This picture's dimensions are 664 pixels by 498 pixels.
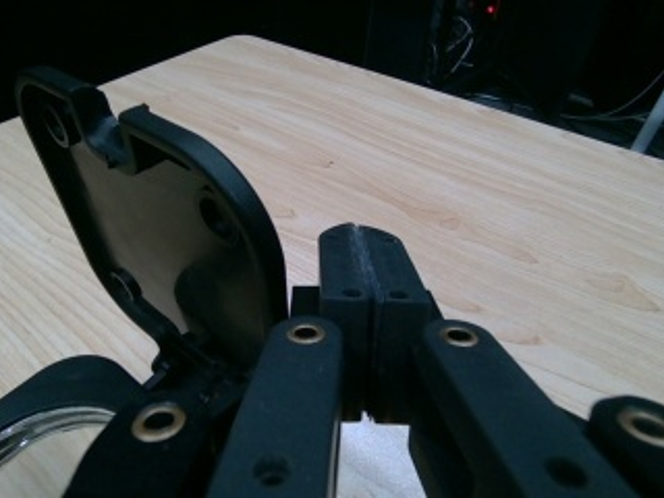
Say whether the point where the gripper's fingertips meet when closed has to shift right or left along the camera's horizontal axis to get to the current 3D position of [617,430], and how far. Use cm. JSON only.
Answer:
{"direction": "right", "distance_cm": 3.0}

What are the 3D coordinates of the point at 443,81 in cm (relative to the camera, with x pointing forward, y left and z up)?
(177.6, -43.4, 65.5)

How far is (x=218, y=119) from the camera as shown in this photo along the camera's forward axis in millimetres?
407

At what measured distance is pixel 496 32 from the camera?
162.7 centimetres

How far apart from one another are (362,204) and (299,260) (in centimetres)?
7.0

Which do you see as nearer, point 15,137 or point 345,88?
point 15,137

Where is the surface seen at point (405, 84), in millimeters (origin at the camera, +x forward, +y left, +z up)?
(470, -76, 171)

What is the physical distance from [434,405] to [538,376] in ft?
0.613

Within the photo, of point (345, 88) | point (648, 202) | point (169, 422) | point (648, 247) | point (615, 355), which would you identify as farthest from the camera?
point (345, 88)

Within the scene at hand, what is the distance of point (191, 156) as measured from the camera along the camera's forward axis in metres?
0.069

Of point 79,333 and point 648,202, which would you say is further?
point 648,202

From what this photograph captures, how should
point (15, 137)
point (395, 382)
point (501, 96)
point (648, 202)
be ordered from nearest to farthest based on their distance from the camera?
point (395, 382) → point (648, 202) → point (15, 137) → point (501, 96)

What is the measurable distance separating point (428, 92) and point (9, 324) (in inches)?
15.86

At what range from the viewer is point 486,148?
0.382 m

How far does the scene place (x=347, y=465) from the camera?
195 millimetres

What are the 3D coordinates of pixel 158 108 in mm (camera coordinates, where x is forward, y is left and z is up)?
(421, 164, 133)

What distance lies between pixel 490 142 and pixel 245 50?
306mm

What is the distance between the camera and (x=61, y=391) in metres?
0.123

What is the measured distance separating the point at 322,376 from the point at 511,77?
183.5 cm

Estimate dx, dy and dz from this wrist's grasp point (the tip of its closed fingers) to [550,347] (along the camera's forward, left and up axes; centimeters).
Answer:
(12.9, -11.0, -4.6)

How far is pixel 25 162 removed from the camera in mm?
354

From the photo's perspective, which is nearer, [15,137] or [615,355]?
[615,355]

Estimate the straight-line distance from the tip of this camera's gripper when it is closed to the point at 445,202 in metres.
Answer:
0.233

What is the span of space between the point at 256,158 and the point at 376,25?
126.7 cm

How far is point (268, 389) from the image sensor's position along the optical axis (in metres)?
0.061

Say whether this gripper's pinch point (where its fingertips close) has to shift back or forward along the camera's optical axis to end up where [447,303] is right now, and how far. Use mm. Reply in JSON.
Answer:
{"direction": "forward", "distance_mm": 148}

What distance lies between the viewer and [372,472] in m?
0.194
